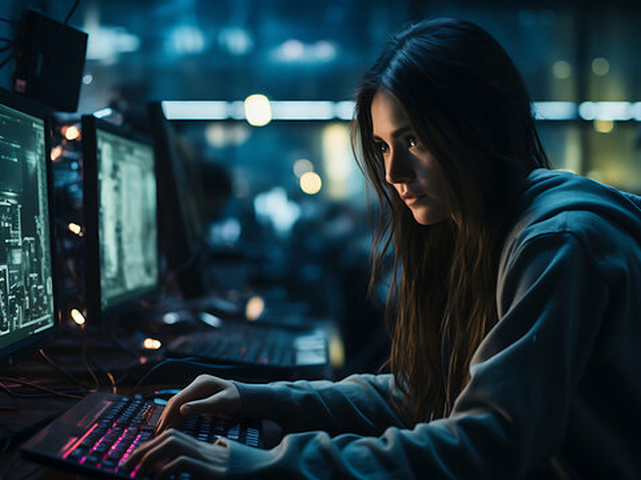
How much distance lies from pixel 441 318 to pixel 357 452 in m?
0.48

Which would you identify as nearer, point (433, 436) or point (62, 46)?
point (433, 436)

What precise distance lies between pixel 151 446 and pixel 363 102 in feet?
2.18

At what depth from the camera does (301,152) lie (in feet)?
20.7

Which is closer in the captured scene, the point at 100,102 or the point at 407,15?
the point at 100,102

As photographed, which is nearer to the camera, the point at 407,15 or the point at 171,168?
the point at 171,168

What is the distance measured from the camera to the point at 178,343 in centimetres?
125

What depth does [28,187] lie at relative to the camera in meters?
0.88

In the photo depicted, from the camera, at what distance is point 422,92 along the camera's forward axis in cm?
82

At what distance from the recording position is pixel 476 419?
0.60m

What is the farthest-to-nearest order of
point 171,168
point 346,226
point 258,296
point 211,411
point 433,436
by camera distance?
point 346,226 > point 258,296 > point 171,168 > point 211,411 > point 433,436

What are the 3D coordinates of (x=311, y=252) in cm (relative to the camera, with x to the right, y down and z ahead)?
(-8, 12, 554)

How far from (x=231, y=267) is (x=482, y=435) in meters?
2.11

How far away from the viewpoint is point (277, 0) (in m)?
5.16

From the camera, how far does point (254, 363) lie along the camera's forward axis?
108 centimetres

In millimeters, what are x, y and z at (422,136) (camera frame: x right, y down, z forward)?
(146, -148, 828)

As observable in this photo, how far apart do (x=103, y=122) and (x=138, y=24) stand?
4.40 metres

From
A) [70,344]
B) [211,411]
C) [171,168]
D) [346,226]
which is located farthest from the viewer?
[346,226]

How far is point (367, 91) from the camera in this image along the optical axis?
0.98 m

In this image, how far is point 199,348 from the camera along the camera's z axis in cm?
117

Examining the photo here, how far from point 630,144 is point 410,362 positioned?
488cm

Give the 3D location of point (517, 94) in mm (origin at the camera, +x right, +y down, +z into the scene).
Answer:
(297, -220, 873)

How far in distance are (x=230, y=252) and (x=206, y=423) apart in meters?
1.94
